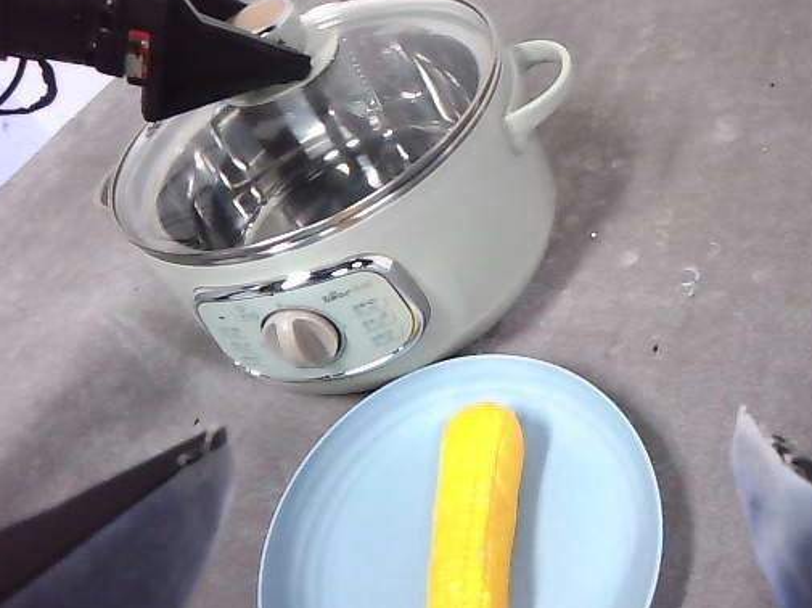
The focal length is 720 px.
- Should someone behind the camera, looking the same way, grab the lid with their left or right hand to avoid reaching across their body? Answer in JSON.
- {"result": "left"}
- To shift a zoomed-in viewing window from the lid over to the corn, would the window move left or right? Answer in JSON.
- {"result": "right"}
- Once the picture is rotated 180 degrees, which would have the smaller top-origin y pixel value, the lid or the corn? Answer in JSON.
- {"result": "the corn"}
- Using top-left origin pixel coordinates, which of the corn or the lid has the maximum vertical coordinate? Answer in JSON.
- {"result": "the corn"}
